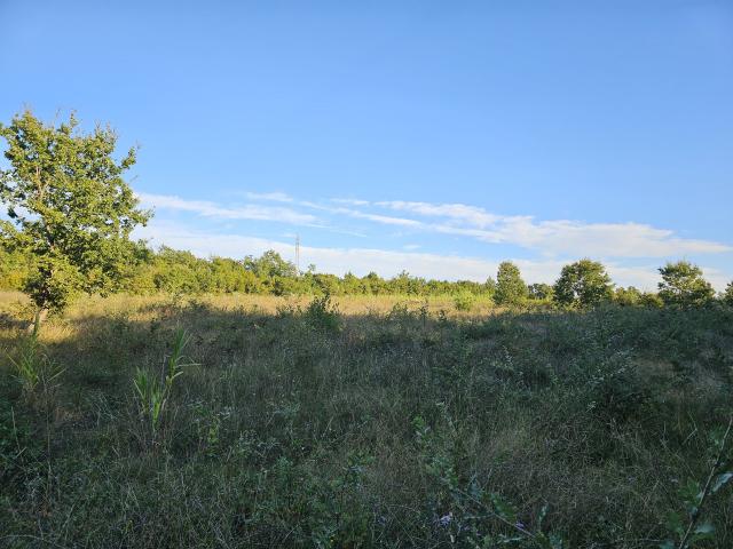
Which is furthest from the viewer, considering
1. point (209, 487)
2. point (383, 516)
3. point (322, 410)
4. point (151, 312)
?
point (151, 312)

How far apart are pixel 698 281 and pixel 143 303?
23.6 meters

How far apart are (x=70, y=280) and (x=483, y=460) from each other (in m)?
8.29

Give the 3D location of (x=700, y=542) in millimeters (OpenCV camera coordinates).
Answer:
(1871, 1505, 2289)

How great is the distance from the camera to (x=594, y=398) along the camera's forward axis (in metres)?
3.96

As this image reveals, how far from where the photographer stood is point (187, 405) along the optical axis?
409 cm

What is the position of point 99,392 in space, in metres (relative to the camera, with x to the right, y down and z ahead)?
(-2.97, 1.32, 4.54)

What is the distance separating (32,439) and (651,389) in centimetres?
580

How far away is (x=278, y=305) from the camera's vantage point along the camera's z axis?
1205 cm

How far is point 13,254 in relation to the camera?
8195 mm

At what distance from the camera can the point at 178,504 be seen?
240cm

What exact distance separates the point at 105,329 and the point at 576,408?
25.0ft

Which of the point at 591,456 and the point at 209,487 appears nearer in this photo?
the point at 209,487

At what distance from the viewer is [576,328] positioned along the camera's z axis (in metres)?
7.90

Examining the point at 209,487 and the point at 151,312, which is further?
the point at 151,312

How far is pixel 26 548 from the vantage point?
208cm

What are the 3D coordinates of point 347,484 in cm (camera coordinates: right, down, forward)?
(-11, 121, 236)

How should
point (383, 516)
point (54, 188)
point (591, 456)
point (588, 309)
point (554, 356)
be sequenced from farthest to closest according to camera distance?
point (588, 309) → point (54, 188) → point (554, 356) → point (591, 456) → point (383, 516)

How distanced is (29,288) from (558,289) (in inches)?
940

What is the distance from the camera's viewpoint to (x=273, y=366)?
18.3ft

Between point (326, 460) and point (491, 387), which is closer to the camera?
point (326, 460)

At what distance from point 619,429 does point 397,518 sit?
2525 mm

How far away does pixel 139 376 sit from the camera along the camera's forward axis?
3.64 metres
